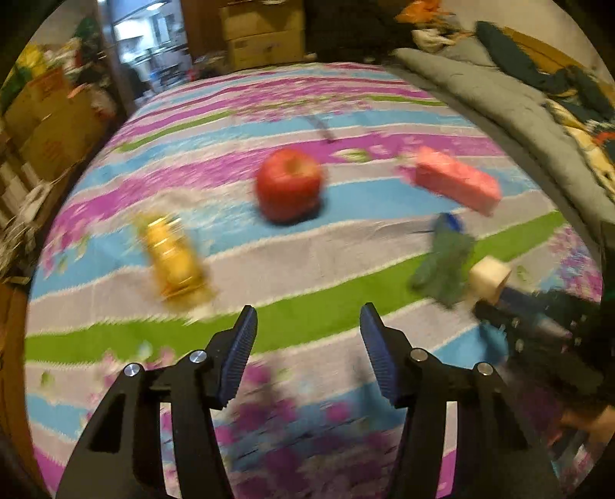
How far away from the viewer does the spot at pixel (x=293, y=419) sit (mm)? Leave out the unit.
144

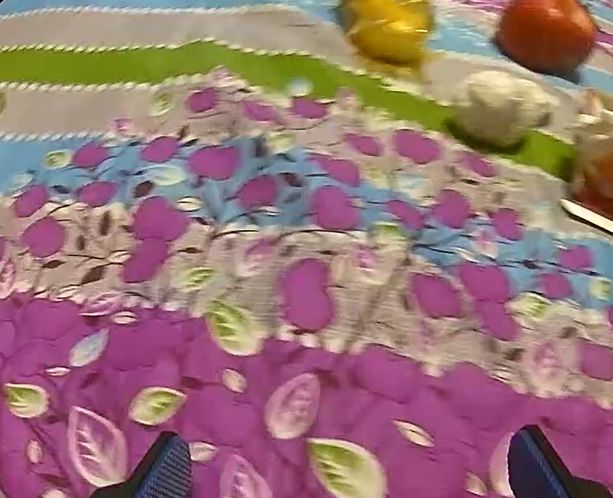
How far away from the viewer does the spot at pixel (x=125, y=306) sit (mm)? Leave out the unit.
175

